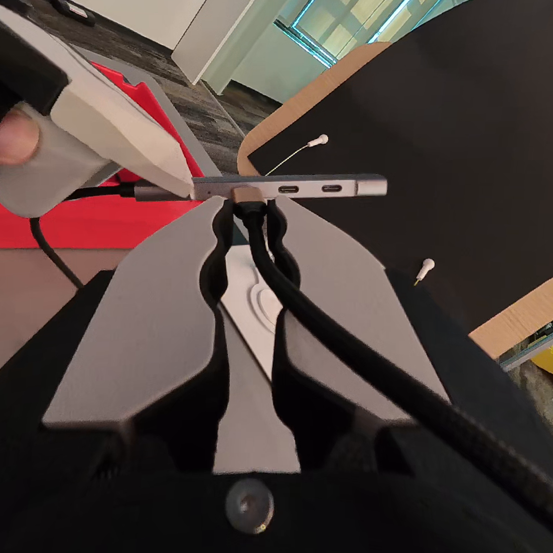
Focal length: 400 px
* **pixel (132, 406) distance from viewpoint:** 68mm.
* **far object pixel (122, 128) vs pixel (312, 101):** Pixel (312, 101).
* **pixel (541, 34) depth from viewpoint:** 438mm.
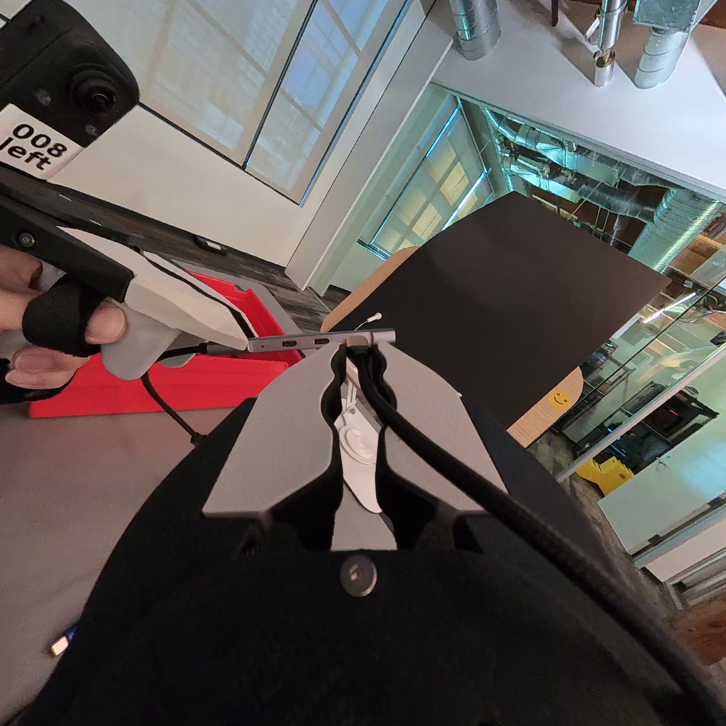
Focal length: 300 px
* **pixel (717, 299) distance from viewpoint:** 3316mm.
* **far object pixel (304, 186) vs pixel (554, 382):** Pixel (304, 186).
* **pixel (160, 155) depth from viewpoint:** 2276mm.
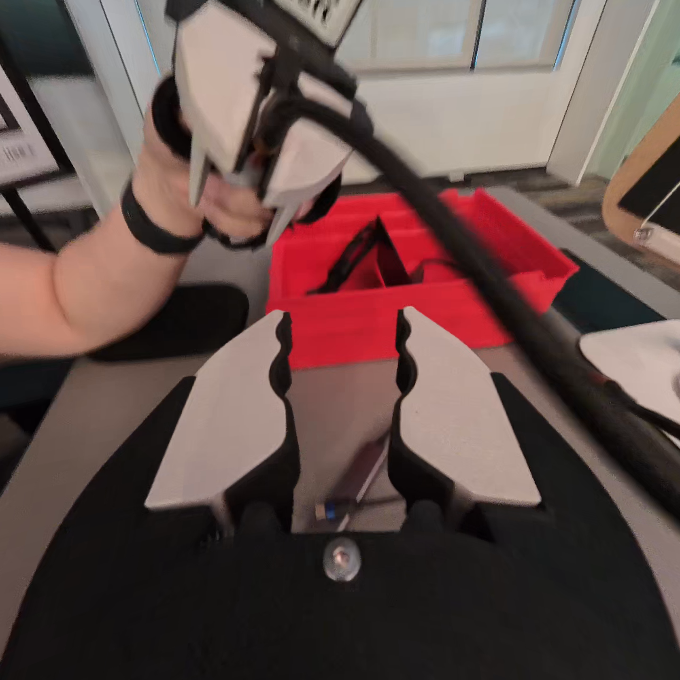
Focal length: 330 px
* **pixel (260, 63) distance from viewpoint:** 109mm.
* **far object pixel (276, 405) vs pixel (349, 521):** Pixel (349, 521).
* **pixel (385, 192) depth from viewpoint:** 2767mm.
